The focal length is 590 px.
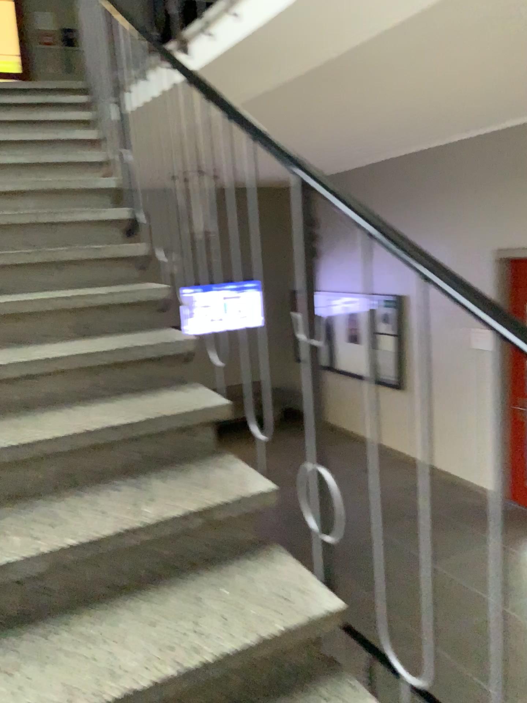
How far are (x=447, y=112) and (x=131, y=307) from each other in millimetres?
3041

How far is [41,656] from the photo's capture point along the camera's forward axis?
1140 millimetres

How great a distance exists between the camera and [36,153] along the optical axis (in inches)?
124

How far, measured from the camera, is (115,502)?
1437 millimetres

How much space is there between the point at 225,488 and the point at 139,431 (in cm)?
31

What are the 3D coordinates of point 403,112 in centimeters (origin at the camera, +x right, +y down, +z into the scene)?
(97, -159, 402)

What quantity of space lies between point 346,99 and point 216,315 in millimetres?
2397

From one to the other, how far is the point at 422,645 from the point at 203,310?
1072mm

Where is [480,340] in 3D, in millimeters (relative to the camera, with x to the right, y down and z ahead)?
(323, -5, 867)

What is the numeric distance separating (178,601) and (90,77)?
257 centimetres

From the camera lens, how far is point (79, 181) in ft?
9.50

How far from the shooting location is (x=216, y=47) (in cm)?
302

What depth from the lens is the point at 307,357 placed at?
1.29 metres

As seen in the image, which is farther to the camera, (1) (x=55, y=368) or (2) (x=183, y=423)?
(1) (x=55, y=368)

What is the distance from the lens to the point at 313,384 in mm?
1312

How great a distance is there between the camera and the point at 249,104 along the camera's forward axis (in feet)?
11.9

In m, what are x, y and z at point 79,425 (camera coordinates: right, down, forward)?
(-0.49, 0.22, 1.59)

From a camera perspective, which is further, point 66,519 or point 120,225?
point 120,225

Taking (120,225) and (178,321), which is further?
(120,225)

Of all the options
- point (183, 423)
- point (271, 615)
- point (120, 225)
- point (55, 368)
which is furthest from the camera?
point (120, 225)

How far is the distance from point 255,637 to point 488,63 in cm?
307

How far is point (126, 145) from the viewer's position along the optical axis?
278 centimetres

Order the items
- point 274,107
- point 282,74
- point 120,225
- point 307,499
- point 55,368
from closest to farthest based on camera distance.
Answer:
1. point 307,499
2. point 55,368
3. point 120,225
4. point 282,74
5. point 274,107
